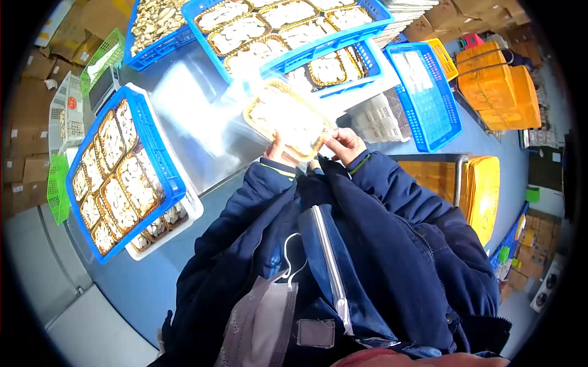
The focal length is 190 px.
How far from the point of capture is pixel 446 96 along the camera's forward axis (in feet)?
2.546

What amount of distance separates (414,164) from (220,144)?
1055mm

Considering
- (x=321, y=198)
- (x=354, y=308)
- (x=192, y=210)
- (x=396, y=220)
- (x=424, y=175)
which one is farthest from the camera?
(x=424, y=175)

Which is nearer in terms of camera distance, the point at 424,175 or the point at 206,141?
the point at 206,141

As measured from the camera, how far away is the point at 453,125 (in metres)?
0.824

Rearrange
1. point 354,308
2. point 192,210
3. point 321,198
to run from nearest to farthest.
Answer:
point 354,308, point 321,198, point 192,210

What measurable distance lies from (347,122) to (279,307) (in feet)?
4.704

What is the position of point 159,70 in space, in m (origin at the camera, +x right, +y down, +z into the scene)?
(-0.514, -0.427, 0.530)

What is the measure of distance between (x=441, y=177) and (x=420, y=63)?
26.95 inches

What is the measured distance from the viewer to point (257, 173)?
15.20 inches

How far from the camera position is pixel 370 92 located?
60.3 cm

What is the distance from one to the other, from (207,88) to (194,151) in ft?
0.716

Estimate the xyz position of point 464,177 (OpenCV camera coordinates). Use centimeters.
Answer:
(82.6, 0.4, 59.3)

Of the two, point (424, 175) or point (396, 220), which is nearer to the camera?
point (396, 220)

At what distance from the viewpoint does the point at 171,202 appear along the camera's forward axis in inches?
15.95

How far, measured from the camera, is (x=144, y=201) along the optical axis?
1.420 feet

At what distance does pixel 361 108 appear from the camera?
109.2cm

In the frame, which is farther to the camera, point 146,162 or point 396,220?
point 146,162

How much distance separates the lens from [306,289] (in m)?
0.163

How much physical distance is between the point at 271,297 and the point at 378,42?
143.2cm

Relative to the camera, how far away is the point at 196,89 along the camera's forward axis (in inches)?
21.40

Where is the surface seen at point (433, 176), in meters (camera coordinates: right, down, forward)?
(0.823, -0.004, 0.846)

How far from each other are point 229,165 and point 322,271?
508mm
